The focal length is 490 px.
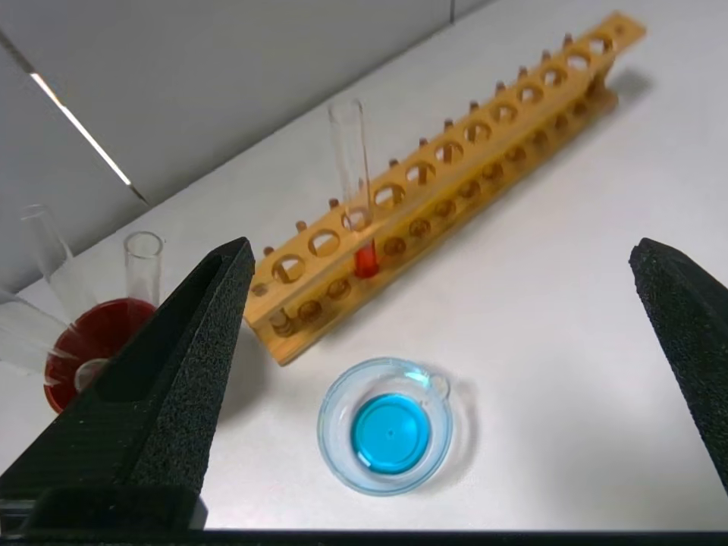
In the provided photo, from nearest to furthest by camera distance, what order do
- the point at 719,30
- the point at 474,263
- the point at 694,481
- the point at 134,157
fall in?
the point at 694,481 < the point at 474,263 < the point at 134,157 < the point at 719,30

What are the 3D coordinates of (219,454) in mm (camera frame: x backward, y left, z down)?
(-370, 106, 134)

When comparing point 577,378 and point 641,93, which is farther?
point 641,93

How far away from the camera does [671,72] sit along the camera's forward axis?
0.485 m

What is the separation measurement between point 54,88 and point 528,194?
39.0cm

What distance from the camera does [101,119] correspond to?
0.413 metres

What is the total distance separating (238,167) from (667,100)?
0.440 meters

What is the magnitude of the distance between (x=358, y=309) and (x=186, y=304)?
0.314 metres

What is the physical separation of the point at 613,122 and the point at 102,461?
0.517m

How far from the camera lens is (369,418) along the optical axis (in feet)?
1.186

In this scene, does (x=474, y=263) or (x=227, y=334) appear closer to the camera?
(x=227, y=334)

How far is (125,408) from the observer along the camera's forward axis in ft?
0.249

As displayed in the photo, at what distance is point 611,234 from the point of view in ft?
1.335

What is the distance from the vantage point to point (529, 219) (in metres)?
0.427

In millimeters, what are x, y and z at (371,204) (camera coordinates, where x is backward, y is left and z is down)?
(-337, -6, -47)

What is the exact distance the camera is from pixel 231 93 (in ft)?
1.534

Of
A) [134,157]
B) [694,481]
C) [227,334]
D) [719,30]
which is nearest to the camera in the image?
[227,334]

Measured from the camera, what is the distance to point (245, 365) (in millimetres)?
402

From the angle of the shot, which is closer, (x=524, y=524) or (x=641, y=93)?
(x=524, y=524)

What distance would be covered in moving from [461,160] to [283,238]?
18.1cm

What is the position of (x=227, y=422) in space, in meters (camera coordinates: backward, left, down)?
(-0.381, 0.103, 0.114)

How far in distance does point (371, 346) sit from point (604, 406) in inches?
7.11

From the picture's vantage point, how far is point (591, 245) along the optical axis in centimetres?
40.5
